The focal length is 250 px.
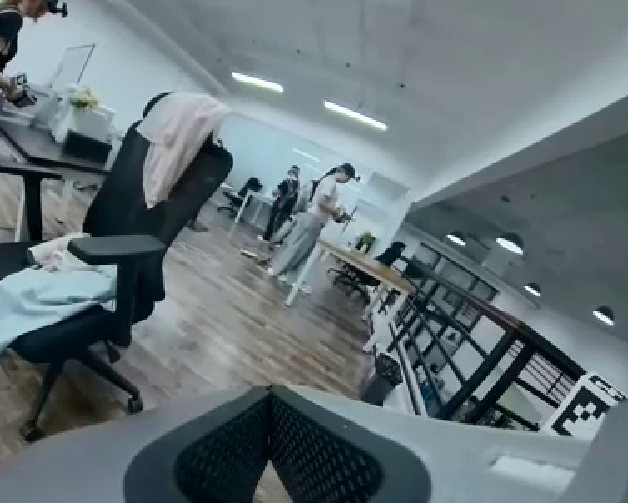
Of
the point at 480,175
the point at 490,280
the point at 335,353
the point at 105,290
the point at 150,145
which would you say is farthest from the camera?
the point at 490,280

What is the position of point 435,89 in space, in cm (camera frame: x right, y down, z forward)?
(210.7, -269.2, 371.6)

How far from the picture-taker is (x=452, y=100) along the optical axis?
374.1 cm

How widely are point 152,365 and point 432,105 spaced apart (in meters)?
5.400

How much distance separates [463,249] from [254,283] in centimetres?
604.7

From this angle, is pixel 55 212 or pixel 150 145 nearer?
pixel 150 145

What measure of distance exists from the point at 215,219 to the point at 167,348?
3.663 metres

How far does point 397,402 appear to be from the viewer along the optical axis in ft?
5.418

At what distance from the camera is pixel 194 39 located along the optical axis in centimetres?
407.6

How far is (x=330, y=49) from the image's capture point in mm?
3941

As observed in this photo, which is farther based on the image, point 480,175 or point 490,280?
point 490,280

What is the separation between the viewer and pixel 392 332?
273.4cm

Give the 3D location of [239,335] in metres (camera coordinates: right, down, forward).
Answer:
(-0.504, 0.583, 1.612)

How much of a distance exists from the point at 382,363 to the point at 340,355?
1.594ft

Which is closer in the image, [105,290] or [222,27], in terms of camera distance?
[105,290]

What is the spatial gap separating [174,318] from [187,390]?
552 millimetres

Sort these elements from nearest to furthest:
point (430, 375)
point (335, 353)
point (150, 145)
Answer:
point (150, 145) → point (430, 375) → point (335, 353)

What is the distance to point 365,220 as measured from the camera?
5.551m

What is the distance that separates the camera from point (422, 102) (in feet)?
13.867

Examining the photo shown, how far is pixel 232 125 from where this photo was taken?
18.492 feet

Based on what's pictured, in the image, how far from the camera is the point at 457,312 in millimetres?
7997

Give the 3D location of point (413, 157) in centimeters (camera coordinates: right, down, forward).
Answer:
(213.2, -196.5, 508.4)

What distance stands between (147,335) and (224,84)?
660.6cm
